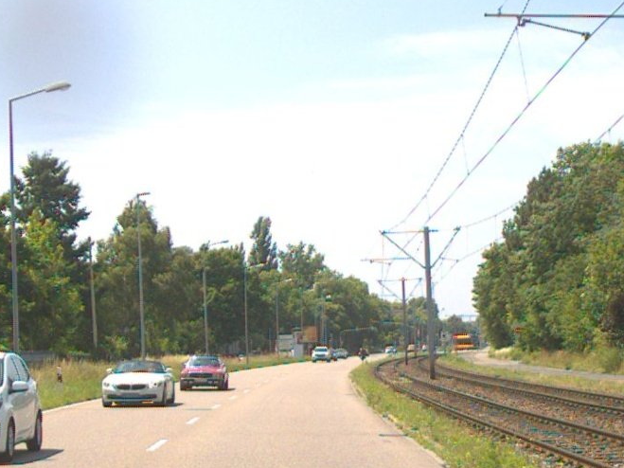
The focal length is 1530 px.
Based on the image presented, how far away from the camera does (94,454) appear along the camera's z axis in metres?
21.5

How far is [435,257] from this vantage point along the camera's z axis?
78.3 meters

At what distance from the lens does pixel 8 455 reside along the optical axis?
2155 cm

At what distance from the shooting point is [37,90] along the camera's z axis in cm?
4312

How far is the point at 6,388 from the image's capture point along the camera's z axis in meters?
21.9

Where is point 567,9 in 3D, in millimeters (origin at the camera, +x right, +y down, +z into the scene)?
(3571, -2986, 21602)

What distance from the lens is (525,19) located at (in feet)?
70.8

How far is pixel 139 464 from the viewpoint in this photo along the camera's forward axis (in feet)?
64.4

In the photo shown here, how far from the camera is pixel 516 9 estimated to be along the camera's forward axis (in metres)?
21.5

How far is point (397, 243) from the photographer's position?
78476mm
